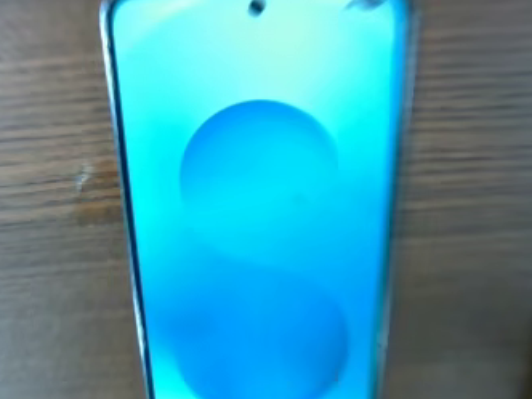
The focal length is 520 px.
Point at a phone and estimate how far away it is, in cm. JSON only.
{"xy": [261, 69], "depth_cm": 12.4}
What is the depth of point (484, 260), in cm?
15.6
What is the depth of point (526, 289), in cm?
16.0
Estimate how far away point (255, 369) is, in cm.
15.8
